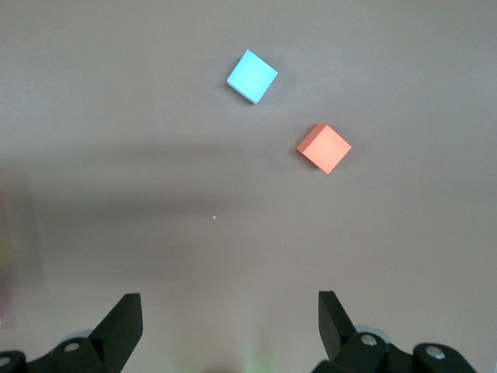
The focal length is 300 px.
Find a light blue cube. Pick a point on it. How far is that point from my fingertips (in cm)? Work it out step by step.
Where the fingertips would meet: pixel (230, 297), depth ≈ 16.4 cm
Light blue cube: pixel (252, 75), depth ≈ 48.1 cm
Ahead = object depth - fingertip depth = 48.1 - 16.4 = 31.7 cm
Right of the fingertips ≈ 1.5 cm
Down from the fingertips ≈ -23.9 cm
Total distance = sqrt(ahead^2 + right^2 + down^2) = sqrt(31.7^2 + 1.5^2 + (-23.9)^2) = 39.7 cm
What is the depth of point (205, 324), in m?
0.66
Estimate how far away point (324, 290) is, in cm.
64.6
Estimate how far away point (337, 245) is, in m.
0.62
